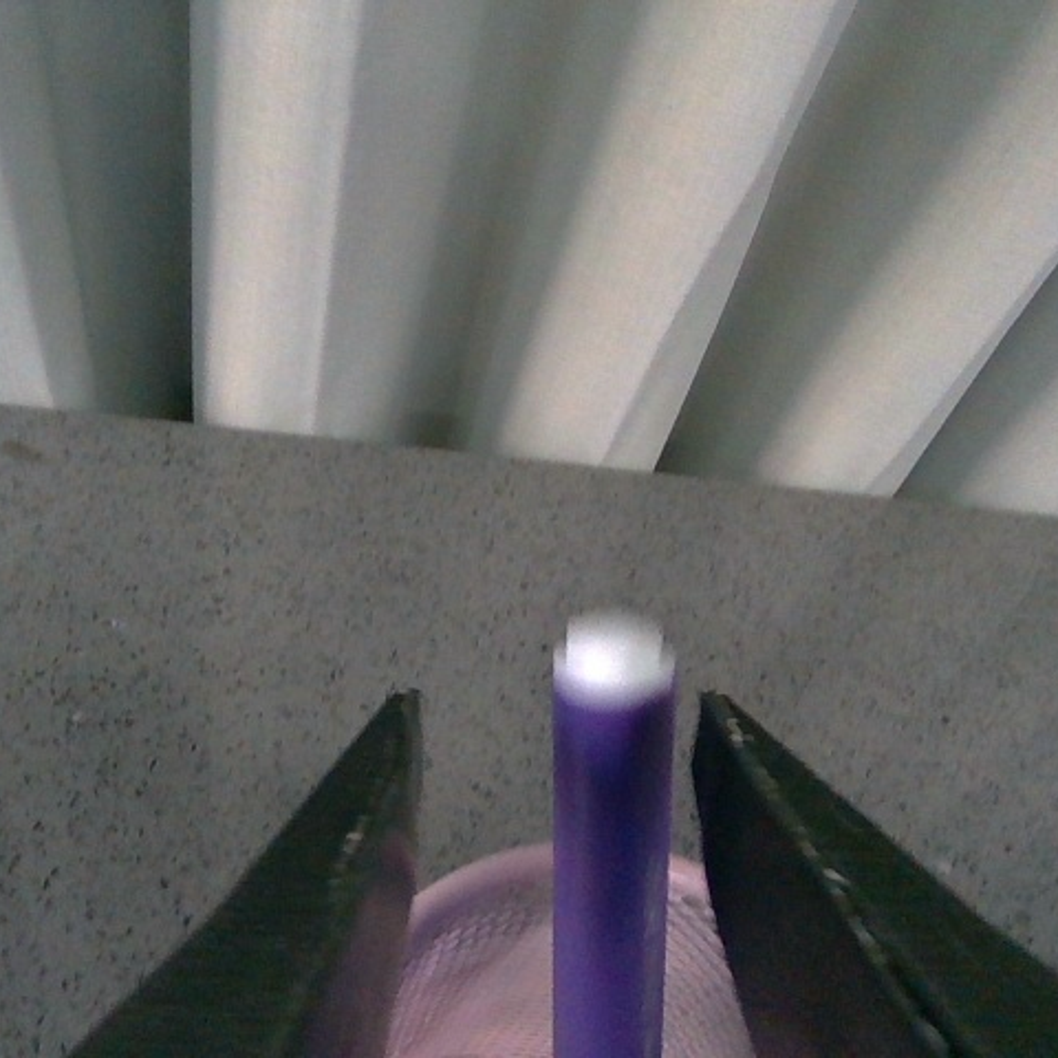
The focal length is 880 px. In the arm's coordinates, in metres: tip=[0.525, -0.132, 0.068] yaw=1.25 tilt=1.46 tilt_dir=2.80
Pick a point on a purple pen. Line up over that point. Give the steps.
Purple pen: at (613, 1003)
Where the gripper would land: (545, 726)
Error right in the image ≈ 0.013 m
Error up in the image ≈ -0.019 m
Image right, in the arm's axes = (cos(yaw), sin(yaw)) = (cos(1.25), sin(1.25)) = (0.315, 0.949)
Image up, in the arm's axes = (-sin(yaw), cos(yaw)) = (-0.949, 0.315)
Move = error right × image right + error up × image up = 0.013 × (0.315, 0.949) + (-0.019) × (-0.949, 0.315) = (0.022, 0.006) m
Target = tip + move = (0.525, -0.132) + (0.022, 0.006) = (0.547, -0.126) m
Length of the move = √(0.022² + 0.006²) = 0.023 m
Lined up before moving (within 0.02 m)? 0.023 ≥ 0.02, so no
